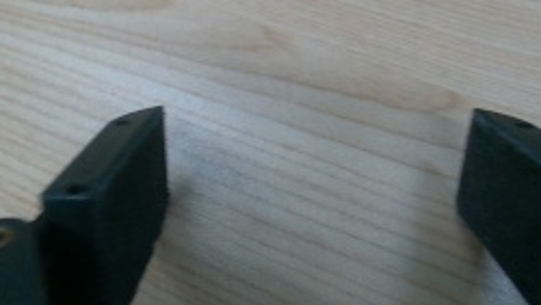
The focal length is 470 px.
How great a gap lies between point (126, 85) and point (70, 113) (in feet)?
0.05

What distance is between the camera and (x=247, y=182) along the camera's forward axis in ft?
0.36

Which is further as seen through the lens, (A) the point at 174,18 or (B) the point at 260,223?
(A) the point at 174,18

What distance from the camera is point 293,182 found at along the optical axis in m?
0.11

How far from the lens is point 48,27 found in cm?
12.8

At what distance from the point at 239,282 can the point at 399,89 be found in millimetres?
62

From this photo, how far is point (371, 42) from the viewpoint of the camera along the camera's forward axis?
0.415ft

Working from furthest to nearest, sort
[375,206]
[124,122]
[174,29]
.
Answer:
[174,29], [375,206], [124,122]

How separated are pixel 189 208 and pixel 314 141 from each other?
33mm

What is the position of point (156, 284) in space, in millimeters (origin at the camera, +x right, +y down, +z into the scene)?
(-24, 27, 99)

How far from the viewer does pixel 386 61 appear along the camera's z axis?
4.87 inches

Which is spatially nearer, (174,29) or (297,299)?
(297,299)

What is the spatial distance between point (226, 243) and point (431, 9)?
0.285 feet

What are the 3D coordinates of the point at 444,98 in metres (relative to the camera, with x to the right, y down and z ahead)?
(0.044, -0.014, 0.119)

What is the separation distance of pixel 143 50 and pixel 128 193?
6.2 centimetres

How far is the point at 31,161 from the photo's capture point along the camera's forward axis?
11.0 cm

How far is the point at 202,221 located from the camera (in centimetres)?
10.5

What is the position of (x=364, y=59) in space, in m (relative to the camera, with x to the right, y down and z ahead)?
(0.025, -0.025, 0.124)

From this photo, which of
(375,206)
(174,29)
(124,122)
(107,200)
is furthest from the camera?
(174,29)

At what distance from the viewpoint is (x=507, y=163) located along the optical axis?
7.9 centimetres

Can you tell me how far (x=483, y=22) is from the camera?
0.13m

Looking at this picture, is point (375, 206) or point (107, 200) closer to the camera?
point (107, 200)
